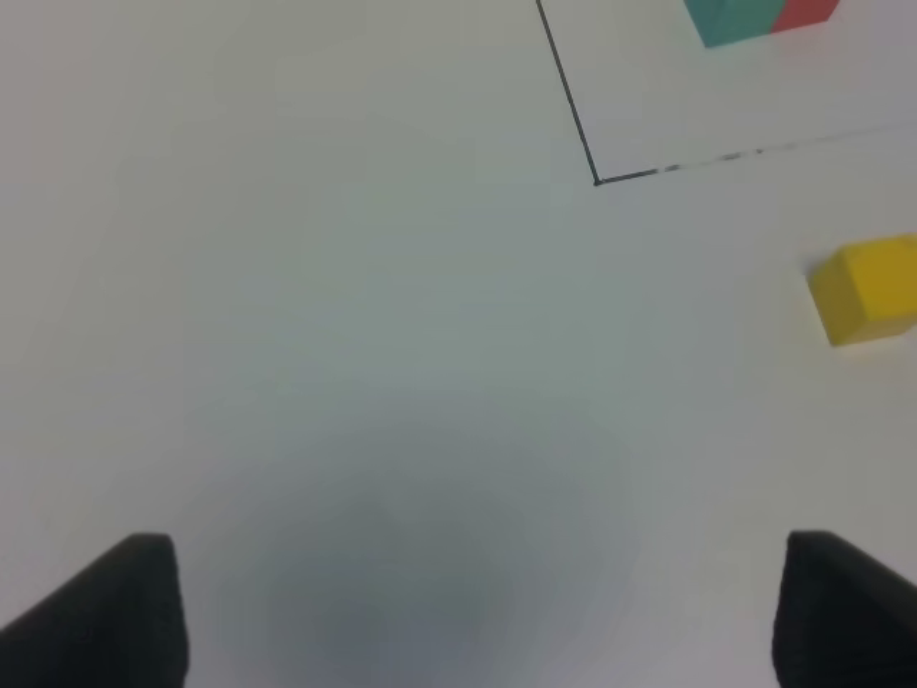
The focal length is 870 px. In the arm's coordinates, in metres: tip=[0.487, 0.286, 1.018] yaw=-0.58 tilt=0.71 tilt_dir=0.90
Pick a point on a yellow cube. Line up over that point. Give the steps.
Yellow cube: pixel (864, 290)
Where the gripper would land: (428, 602)
Offset right in the image ≈ 0.206 m
Offset up in the image ≈ 0.140 m
Image right, in the arm's axes = (cos(yaw), sin(yaw)) = (cos(-0.58), sin(-0.58)) = (0.836, -0.548)
Image up, in the arm's axes = (-sin(yaw), cos(yaw)) = (0.548, 0.836)
Move = offset right * image right + offset up * image up = 0.206 * (0.836, -0.548) + 0.140 * (0.548, 0.836) = (0.249, 0.004) m
New position = tip + move = (0.487, 0.286) + (0.249, 0.004) = (0.736, 0.290) m
Length of the move = sqrt(0.249^2 + 0.004^2) = 0.249 m
Lined up before moving (within 0.02 m)? 0.249 >= 0.02, so no
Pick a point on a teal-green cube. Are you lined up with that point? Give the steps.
Teal-green cube: pixel (731, 25)
Where the gripper would land: (428, 602)
Offset right in the image ≈ 0.168 m
Offset up in the image ≈ 0.307 m
Image right, in the arm's axes = (cos(yaw), sin(yaw)) = (cos(-0.58), sin(-0.58)) = (0.836, -0.548)
Image up, in the arm's axes = (-sin(yaw), cos(yaw)) = (0.548, 0.836)
Move = offset right * image right + offset up * image up = 0.168 * (0.836, -0.548) + 0.307 * (0.548, 0.836) = (0.309, 0.165) m
New position = tip + move = (0.487, 0.286) + (0.309, 0.165) = (0.796, 0.451) m
Length of the move = sqrt(0.309^2 + 0.165^2) = 0.350 m
Lined up (within 0.02 m)? 0.350 >= 0.02, so no
